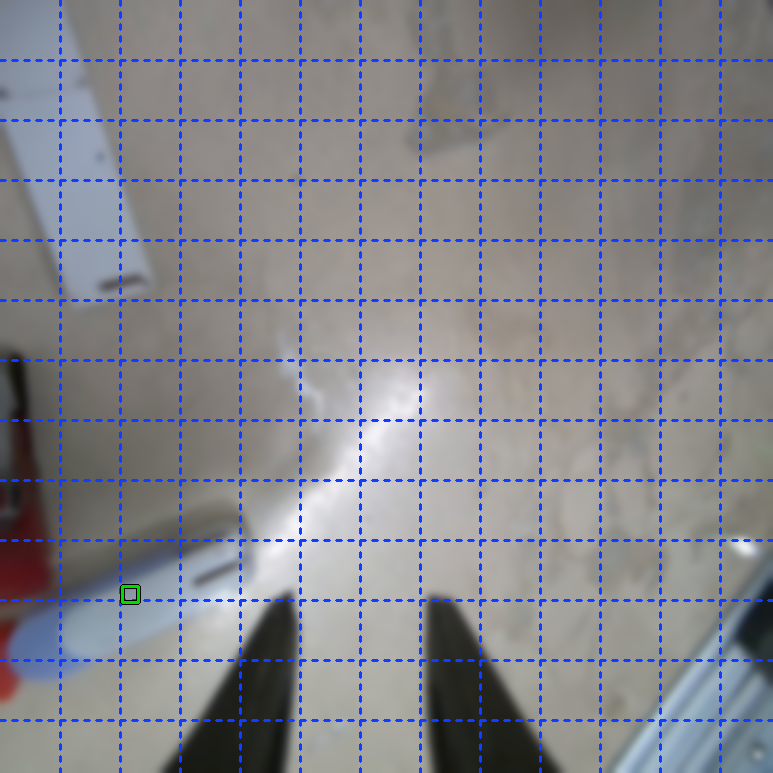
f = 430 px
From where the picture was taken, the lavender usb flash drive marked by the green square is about 4.3 in away.
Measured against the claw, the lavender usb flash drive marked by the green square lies left.
